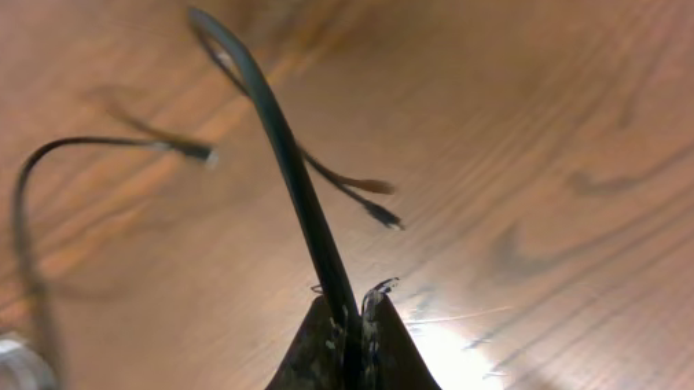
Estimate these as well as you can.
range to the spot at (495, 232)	0.32 metres.
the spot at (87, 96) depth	0.33 metres.
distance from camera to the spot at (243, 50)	0.32 metres.
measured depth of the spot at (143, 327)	0.33 metres.
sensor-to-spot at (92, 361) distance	0.33 metres.
